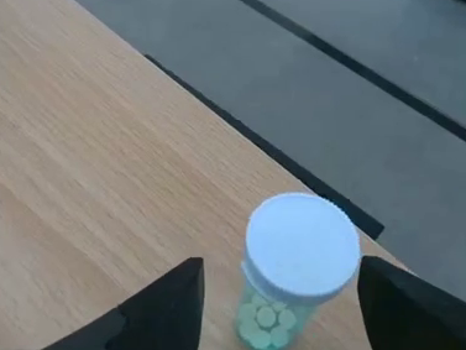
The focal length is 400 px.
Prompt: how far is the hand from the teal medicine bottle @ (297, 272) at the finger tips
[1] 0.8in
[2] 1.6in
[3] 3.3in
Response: 1

